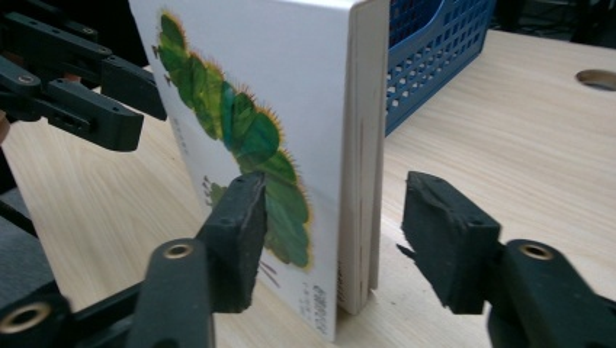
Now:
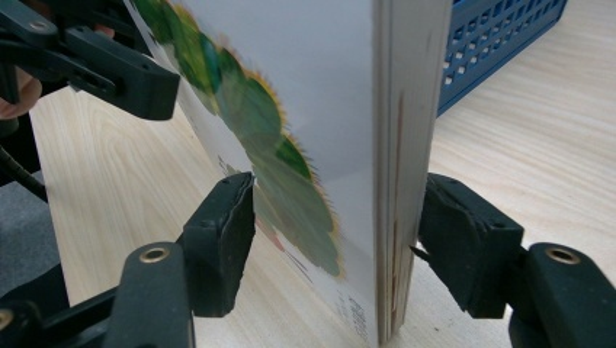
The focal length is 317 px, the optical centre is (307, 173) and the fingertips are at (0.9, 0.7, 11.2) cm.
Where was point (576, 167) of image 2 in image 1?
[494, 171]
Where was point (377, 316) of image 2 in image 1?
[336, 296]
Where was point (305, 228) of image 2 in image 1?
[283, 226]
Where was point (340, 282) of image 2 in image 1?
[308, 272]
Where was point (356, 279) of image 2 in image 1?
[322, 264]
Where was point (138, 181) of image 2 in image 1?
[124, 200]
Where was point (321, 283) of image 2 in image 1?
[289, 281]
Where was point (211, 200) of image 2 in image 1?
[228, 199]
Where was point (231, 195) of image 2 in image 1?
[247, 193]
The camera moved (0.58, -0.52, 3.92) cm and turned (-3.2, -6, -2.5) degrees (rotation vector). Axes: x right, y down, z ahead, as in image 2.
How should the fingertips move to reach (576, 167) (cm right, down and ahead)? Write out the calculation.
In image 1: (494, 171)
Lens distortion: small
With the camera's turn undone = (494, 171) rotated by (3.2, 6, 2.5) degrees = (542, 162)
Shift in x = 542 - 576 = -34 px
Pixels from centre = 542 - 307 = 235 px
Depth = (focal length * move right - pixels from centre * move ahead) / shift = (317 * 0.58 - 235 * 3.92) / (-34) = (183.86 - 921.2) / (-34) = -737.34 / (-34) = 21.7 cm
Right of the camera ~ 18.6 cm
Down from the camera ~ -0.4 cm
Offset = (right, down, depth) - fingertips = (18.6, -0.4, 21.7) - (0.9, 0.7, 11.2) = (17.7, -1.1, 10.5) cm
Is that point where the fingertips would close? no
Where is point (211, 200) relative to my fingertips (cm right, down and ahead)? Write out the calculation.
In image 1: (228, 199)
Lens distortion: small
With the camera's turn undone = (228, 199) rotated by (3.2, 6, 2.5) degrees = (262, 178)
Shift in x = 262 - 211 = 51 px
Pixels from centre = 262 - 307 = -45 px
Depth = (focal length * move right - pixels from centre * move ahead) / shift = (317 * 0.58 - (-45) * 3.92) / 51 = (183.86 - (-176.4)) / 51 = 360.26 / 51 = 7.1 cm
Right of the camera = (x - centre x) * depth / focal length = (211 - 307) * 7.1 / 317 = -2.2 cm
Down from the camera = (y - centre y) * depth / focal length = (200 - 173) * 7.1 / 317 = 0.6 cm
Offset = (right, down, depth) - fingertips = (-2.2, 0.6, 7.1) - (0.9, 0.7, 11.2) = (-3.1, -0.1, -4.1) cm
Is that point where the fingertips would close? maybe
